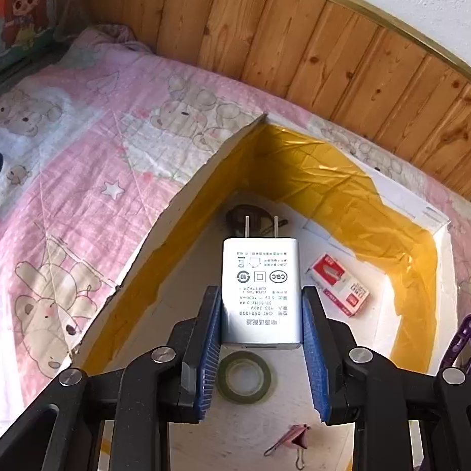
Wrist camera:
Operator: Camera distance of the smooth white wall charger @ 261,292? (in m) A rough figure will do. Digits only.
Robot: 0.11
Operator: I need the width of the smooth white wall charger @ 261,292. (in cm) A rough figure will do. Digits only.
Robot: 3
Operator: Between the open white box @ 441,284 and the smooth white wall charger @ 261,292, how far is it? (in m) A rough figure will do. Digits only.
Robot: 0.22
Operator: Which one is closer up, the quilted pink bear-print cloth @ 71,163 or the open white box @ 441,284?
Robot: open white box
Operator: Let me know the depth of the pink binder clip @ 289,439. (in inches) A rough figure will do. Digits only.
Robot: 8
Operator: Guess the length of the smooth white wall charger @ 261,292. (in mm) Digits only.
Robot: 42
